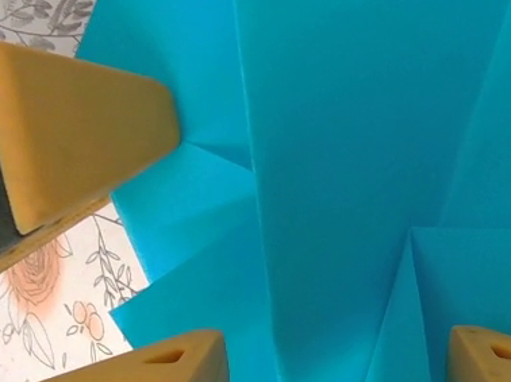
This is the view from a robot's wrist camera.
Tell me how far the end effector's fingertips are from the paper at column 421, row 43. I need it in meters. 0.057
